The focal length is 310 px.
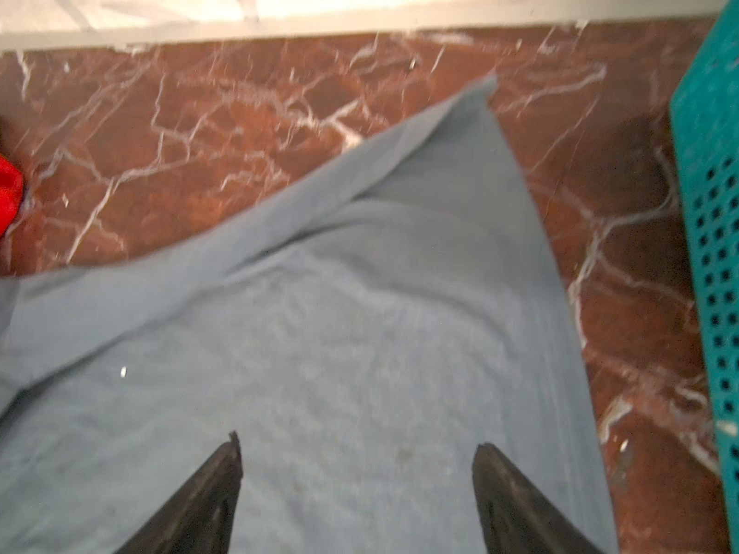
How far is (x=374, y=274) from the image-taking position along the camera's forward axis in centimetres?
23.0

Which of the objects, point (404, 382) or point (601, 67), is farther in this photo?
point (601, 67)

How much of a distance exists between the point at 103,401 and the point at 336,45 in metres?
0.34

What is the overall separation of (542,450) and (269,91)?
32.8cm

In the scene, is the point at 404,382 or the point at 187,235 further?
the point at 187,235

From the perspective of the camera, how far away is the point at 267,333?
0.764ft

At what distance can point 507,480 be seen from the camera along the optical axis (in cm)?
7.6

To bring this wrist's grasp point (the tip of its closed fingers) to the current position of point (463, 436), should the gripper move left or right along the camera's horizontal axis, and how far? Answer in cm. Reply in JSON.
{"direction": "right", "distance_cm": 6.6}

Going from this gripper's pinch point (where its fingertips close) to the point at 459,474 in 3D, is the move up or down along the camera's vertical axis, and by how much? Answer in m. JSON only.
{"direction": "down", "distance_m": 0.067}

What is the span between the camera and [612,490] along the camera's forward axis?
0.629 feet

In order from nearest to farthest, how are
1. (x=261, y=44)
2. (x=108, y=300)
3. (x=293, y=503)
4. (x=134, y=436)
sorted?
1. (x=293, y=503)
2. (x=134, y=436)
3. (x=108, y=300)
4. (x=261, y=44)

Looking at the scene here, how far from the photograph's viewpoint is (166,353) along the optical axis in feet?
0.79

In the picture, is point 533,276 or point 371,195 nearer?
point 533,276

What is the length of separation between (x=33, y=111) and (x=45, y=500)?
34.8 centimetres

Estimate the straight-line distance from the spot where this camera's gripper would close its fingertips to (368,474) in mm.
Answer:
135

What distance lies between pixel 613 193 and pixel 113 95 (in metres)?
0.44

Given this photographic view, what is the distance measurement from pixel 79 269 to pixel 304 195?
214mm

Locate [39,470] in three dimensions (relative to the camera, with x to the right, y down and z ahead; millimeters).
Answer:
(-267, 146, 236)

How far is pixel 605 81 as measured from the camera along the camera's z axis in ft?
0.77

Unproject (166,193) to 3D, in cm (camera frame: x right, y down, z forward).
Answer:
(-18.0, -6.9, 26.6)

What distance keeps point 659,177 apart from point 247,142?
30.5cm

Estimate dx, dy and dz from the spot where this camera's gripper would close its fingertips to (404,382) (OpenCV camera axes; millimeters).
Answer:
(29, 17, 121)

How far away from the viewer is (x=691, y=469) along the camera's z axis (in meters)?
0.19

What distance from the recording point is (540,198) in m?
0.23

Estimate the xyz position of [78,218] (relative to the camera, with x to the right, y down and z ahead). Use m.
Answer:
(-0.271, -0.051, 0.275)

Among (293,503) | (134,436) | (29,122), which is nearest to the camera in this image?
(293,503)

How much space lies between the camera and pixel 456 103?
24.4 centimetres
